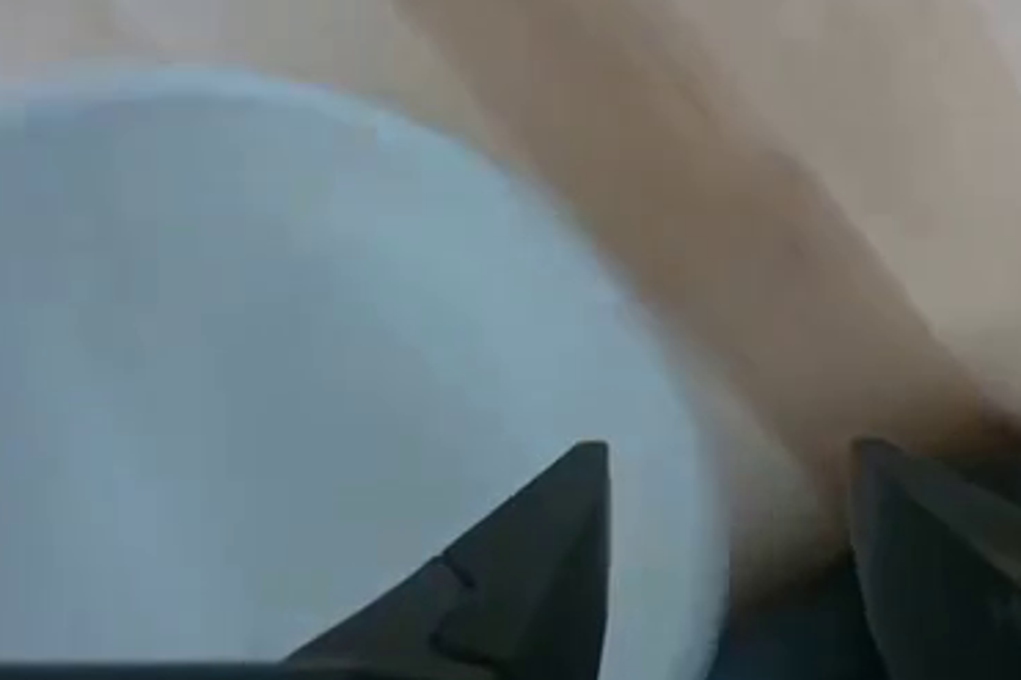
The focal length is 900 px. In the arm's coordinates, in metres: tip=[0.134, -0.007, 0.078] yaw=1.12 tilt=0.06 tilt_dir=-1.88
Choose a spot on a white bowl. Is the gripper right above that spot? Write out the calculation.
White bowl: at (205, 337)
Where the gripper would land: (718, 250)
Offset right in the image ≈ -0.116 m
Offset up in the image ≈ -0.020 m
Image right, in the arm's axes = (cos(yaw), sin(yaw)) = (cos(1.12), sin(1.12)) = (0.436, 0.900)
Image up, in the arm's axes = (-sin(yaw), cos(yaw)) = (-0.900, 0.436)
Move = offset right × image right + offset up × image up = -0.116 × (0.436, 0.900) + (-0.020) × (-0.900, 0.436) = (-0.033, -0.113) m
New position = tip + move = (0.134, -0.007) + (-0.033, -0.113) = (0.101, -0.120) m
Distance to move = √((-0.033)² + (-0.113)²) = 0.118 m
Lined up (within 0.02 m)? 0.118 ≥ 0.02, so no
